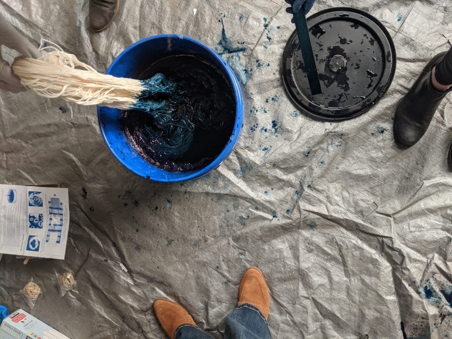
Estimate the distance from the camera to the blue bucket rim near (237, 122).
938 mm.

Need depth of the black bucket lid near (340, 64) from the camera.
1037 mm.

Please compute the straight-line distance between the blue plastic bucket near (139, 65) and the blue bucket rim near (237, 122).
273 mm.

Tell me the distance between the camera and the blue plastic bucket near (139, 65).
1012 mm.

